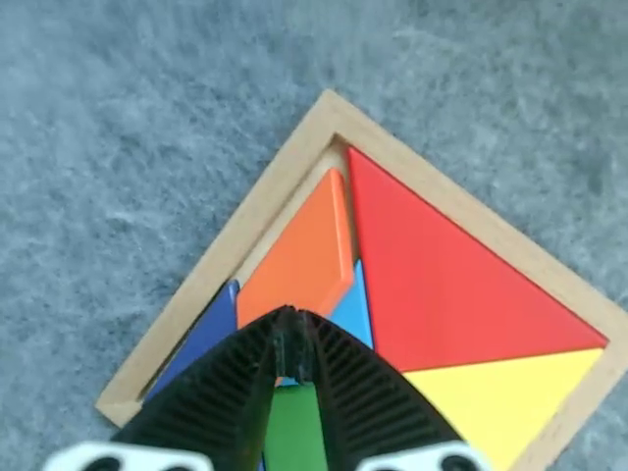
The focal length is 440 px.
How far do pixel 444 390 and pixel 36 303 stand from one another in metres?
0.132

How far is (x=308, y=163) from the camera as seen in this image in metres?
0.133

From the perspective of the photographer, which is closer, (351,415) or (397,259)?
(351,415)

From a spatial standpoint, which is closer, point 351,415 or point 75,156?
point 351,415

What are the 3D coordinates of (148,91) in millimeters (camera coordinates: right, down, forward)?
(-56, -46, 140)

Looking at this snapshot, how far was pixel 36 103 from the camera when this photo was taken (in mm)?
141

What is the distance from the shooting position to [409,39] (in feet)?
0.451

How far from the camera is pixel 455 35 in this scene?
0.137 m

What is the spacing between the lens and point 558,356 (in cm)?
12.9

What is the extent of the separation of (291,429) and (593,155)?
0.124m

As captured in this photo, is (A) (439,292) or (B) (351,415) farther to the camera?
(A) (439,292)

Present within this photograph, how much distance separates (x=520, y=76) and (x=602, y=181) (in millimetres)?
41

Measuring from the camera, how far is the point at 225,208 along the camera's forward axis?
0.141 meters

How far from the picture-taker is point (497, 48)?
0.137 meters

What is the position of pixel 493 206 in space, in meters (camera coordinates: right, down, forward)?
(0.052, -0.009, 0.138)

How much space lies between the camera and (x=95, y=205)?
5.58 inches

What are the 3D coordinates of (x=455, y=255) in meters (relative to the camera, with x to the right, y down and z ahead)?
(0.038, 0.006, 0.130)

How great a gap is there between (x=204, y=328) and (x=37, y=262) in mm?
61

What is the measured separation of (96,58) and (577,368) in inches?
6.87

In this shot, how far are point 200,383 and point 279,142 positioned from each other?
0.077m

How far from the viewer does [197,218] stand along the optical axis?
141 mm
